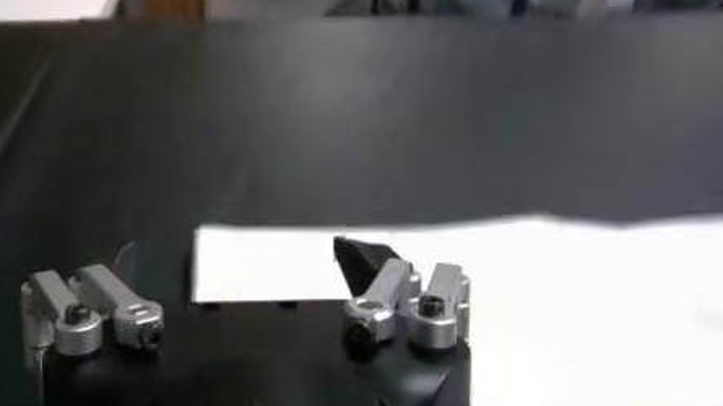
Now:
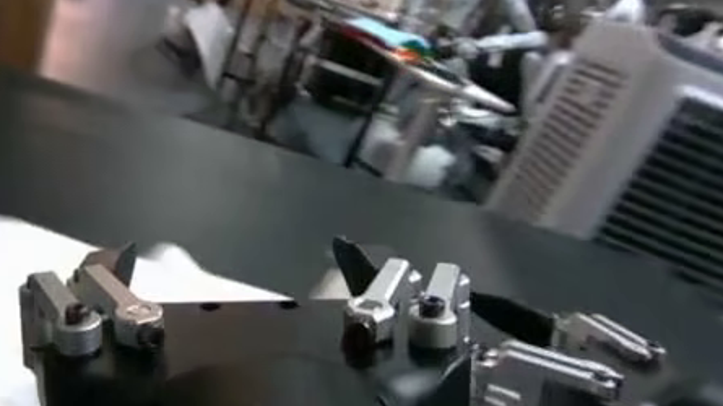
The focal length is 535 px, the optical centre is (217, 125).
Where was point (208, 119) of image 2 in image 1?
[352, 10]
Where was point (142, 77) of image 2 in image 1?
out of view
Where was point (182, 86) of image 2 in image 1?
out of view
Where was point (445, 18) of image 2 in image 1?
out of view
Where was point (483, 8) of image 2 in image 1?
out of view
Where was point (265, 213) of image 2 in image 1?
[551, 89]
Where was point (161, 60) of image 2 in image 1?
out of view
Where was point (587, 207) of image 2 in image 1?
out of view
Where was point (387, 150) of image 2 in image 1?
out of view
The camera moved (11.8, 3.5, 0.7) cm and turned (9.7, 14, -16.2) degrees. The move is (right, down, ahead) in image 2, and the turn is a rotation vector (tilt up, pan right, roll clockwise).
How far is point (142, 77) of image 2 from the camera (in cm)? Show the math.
In image 1: out of view, so can't triangulate
Depth: about 322.9 cm
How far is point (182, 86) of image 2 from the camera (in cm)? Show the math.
In image 1: out of view, so can't triangulate
Depth: about 332.2 cm
